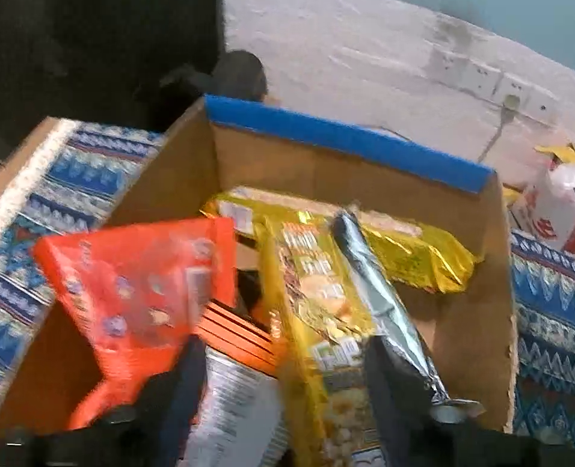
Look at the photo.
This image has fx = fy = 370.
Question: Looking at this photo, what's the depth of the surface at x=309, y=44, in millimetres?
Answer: about 798 millimetres

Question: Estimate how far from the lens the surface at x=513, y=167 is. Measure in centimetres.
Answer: about 83.5 centimetres

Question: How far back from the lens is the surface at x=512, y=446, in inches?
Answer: about 2.4 inches

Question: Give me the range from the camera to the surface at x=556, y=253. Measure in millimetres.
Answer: about 307 millimetres

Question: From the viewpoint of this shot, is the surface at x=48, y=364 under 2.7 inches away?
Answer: nope

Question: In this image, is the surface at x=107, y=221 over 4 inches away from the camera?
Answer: yep

